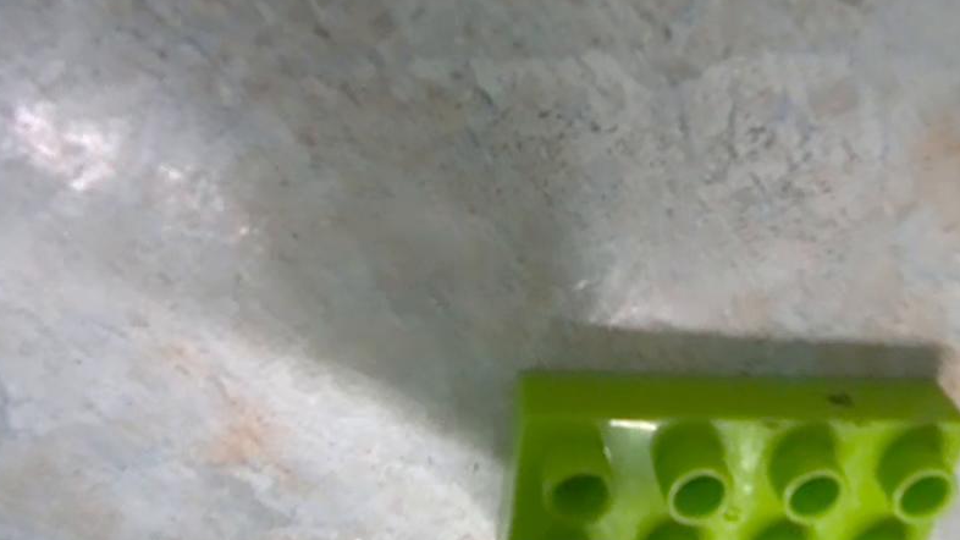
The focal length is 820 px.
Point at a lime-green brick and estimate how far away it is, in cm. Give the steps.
Location: (771, 488)
Endpoints: (515, 489), (952, 497)
Size in the image = sqrt((952 - 515)**2 + (497 - 489)**2) = 437 px
Real size ~ 6.2 cm
Depth = focal length * real size / size in the image = 820 * 6.2 / 437 = 11.6 cm
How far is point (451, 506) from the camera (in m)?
0.121
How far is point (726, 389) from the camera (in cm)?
11.4
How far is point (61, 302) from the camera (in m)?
0.099
